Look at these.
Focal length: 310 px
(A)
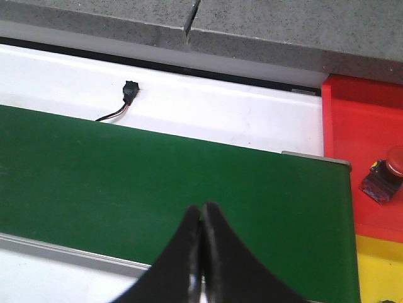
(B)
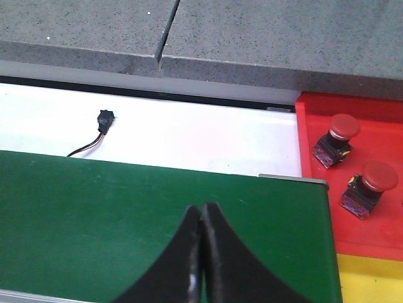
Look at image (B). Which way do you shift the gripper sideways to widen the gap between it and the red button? Left.
